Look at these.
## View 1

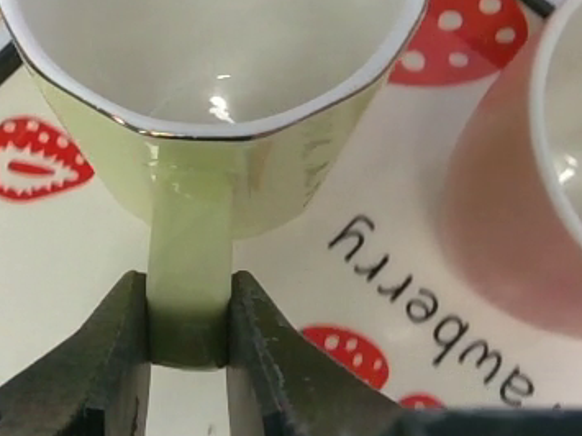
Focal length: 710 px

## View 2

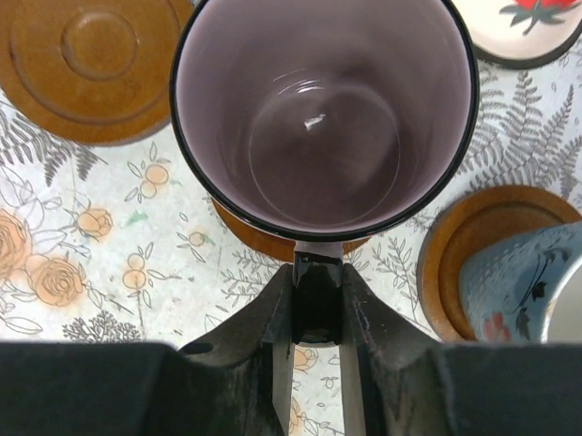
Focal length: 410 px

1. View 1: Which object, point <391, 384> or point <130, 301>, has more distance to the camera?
point <391, 384>
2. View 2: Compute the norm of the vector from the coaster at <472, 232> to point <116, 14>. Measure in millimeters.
approximately 234 mm
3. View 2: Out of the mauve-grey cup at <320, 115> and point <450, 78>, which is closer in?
point <450, 78>
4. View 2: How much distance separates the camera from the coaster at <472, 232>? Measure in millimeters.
approximately 228 mm
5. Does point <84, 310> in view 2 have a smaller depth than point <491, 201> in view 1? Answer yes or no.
no
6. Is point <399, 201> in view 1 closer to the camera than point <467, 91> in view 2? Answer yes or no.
no
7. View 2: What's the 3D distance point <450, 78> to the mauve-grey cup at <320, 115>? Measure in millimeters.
approximately 58 mm
